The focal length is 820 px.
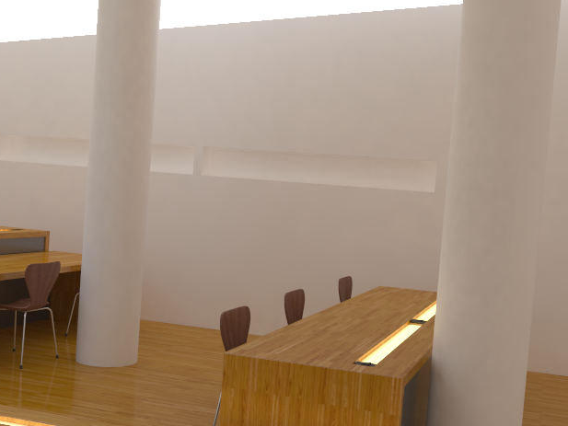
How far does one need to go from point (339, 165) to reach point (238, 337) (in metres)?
3.36

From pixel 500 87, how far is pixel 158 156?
483 centimetres

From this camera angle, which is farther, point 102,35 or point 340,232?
point 340,232

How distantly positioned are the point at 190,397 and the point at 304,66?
3.31 metres

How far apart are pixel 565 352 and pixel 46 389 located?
397 centimetres

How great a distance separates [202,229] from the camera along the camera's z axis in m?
7.43

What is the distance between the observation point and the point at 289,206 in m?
7.16

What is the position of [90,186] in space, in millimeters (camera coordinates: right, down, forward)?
(-1325, -182, 5641)

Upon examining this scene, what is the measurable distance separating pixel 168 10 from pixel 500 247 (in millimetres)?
5066

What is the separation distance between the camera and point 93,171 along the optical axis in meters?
5.63

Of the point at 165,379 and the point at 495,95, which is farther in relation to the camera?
the point at 165,379

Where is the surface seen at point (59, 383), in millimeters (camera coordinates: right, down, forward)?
(-1397, 1061, 5089)

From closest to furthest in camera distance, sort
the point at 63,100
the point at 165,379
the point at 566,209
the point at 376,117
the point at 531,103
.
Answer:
1. the point at 531,103
2. the point at 165,379
3. the point at 566,209
4. the point at 376,117
5. the point at 63,100

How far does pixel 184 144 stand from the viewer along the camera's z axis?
24.5 feet

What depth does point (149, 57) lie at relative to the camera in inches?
222

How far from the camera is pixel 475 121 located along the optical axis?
3.52 metres

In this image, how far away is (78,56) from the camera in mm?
7823

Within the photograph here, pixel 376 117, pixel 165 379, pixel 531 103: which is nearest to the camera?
pixel 531 103

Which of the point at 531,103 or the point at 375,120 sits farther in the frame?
the point at 375,120

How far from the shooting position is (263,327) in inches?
285

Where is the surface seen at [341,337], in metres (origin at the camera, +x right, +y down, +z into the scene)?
(0.28, 0.61, 3.97)

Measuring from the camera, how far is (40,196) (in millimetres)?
7968

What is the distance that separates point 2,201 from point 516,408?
19.7 ft
